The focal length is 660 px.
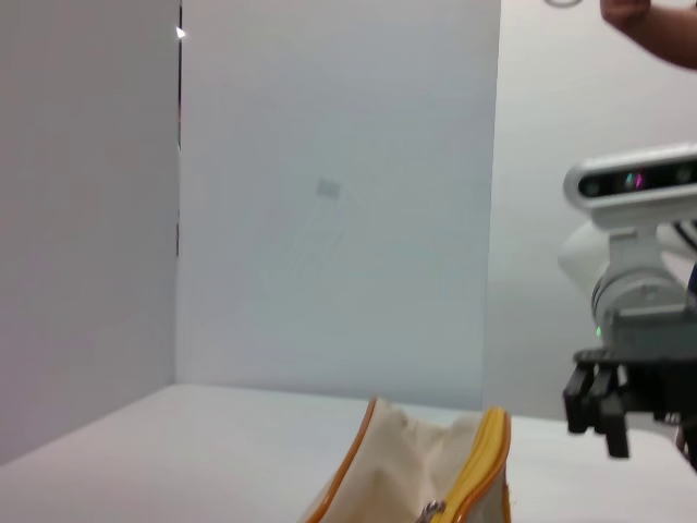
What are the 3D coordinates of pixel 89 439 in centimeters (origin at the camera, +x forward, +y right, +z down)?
(65.3, -24.5, 17.1)

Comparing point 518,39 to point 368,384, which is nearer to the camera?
point 368,384

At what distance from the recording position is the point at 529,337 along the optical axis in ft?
5.693

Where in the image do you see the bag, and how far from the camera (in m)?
(403, 463), 0.321 m

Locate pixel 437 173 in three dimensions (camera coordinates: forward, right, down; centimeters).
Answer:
(82.0, 11.9, -11.2)

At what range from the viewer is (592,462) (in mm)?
635

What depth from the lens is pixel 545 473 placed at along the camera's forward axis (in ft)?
1.973

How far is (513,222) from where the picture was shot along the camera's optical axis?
171.4 centimetres

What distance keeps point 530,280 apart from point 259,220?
103.8 cm

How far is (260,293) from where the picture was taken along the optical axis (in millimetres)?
868

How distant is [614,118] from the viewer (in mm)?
1736

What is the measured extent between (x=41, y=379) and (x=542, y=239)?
1354 millimetres

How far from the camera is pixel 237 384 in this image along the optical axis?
2.882ft

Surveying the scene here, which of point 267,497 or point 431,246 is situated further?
point 431,246

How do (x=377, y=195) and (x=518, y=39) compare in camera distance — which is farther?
(x=518, y=39)

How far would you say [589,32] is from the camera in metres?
1.740

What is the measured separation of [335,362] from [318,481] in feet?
0.960

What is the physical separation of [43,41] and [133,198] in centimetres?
20.8
